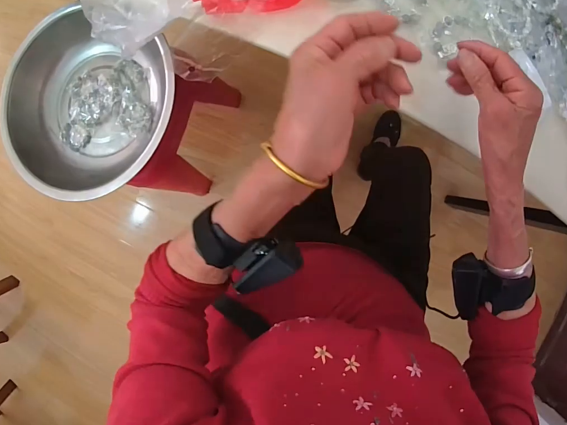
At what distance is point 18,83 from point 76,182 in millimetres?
242

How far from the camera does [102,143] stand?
23.12 inches

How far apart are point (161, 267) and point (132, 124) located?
394 mm

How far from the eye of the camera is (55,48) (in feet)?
1.650

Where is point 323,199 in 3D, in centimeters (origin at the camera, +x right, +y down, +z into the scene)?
(6.8, -2.1, 58.6)

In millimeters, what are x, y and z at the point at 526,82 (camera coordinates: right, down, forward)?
(205, -95, 211)

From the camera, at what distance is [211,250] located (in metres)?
0.268

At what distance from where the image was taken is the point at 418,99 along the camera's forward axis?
30.5cm

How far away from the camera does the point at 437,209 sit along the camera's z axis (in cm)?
117.7

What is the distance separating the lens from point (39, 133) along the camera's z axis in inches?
21.27

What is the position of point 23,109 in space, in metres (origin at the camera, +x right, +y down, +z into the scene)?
(-0.507, -0.198, 0.508)

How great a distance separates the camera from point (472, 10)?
0.292 metres

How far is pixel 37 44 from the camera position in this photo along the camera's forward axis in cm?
47.7

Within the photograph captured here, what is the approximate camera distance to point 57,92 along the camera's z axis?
1.811 feet
